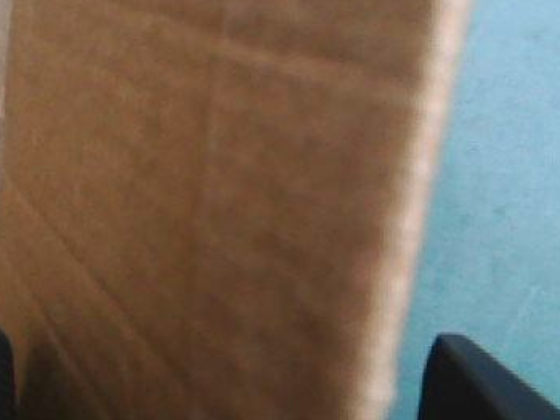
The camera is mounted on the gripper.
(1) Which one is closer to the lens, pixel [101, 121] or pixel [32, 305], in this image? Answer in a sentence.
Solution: Pixel [101, 121] is in front.
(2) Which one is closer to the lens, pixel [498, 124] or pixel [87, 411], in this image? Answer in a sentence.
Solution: Pixel [87, 411] is in front.
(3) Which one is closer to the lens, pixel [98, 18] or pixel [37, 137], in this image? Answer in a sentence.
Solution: Pixel [98, 18] is in front.
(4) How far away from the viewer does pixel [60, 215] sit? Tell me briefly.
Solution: About 12.3 centimeters from the camera.
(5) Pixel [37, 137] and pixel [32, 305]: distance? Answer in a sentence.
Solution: I get 2.9 centimeters.
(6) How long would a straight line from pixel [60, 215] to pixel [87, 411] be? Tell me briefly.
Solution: Estimated: 3.1 centimeters.
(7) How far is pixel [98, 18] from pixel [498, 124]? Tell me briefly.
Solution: Roughly 9.0 centimeters.
